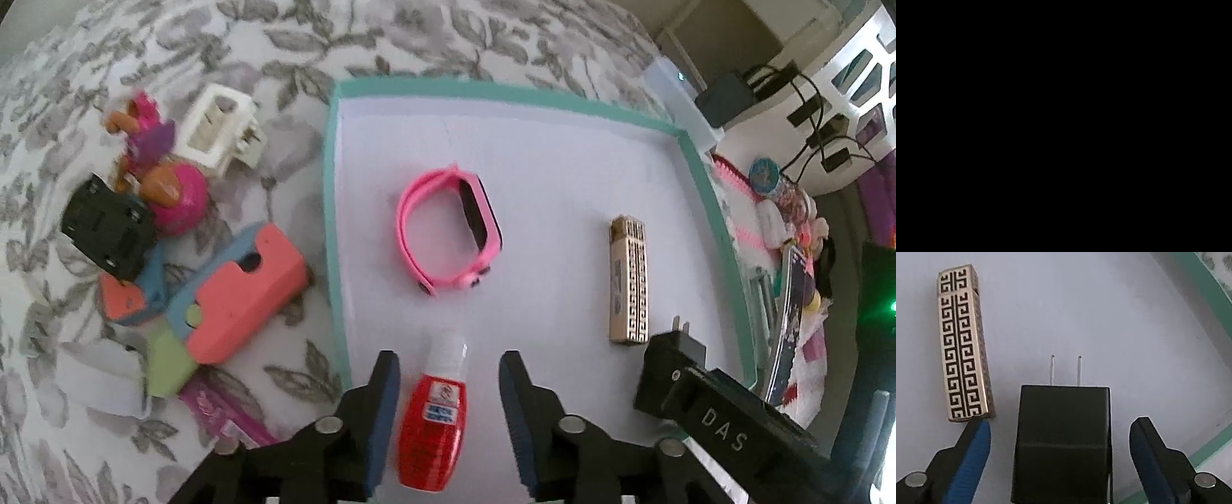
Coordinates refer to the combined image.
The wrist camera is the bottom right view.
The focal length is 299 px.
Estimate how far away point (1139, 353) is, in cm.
15.1
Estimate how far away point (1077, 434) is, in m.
0.115
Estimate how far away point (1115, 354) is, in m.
0.152
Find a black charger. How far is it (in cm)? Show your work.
Location: (1061, 445)
Edges: (1017, 430), (1110, 432)
Size in pixels = sqrt((1110 - 1017)**2 + (432 - 430)**2) = 93 px
Real size ~ 3.7 cm
Depth = focal length * real size / size in pixels = 299 * 3.7 / 93 = 11.9 cm
